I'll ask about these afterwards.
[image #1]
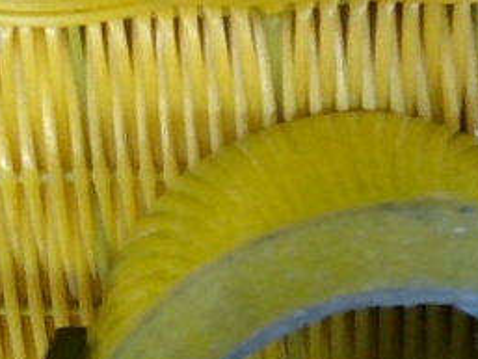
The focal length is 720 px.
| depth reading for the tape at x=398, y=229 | 11.0 cm. |
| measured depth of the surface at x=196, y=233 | 12.3 cm. |
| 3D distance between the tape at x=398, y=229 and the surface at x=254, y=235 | 2.2 cm. |
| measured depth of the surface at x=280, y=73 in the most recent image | 15.1 cm. |
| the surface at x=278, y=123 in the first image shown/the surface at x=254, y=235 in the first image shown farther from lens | The surface at x=278, y=123 in the first image shown. |
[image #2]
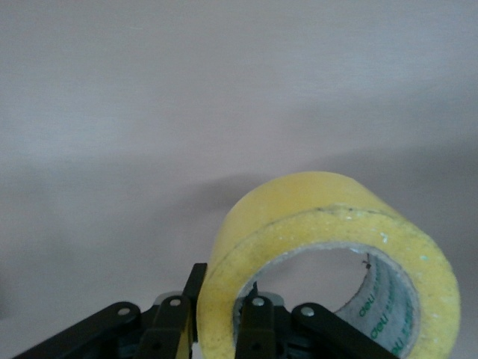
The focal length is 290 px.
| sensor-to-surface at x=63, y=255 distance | 25.8 cm. |
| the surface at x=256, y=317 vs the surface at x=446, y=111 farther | The surface at x=446, y=111. |
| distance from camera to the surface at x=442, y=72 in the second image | 23.0 cm. |
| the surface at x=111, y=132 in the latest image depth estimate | 23.7 cm. |
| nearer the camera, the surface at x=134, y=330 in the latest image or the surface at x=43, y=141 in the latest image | The surface at x=134, y=330 in the latest image. |
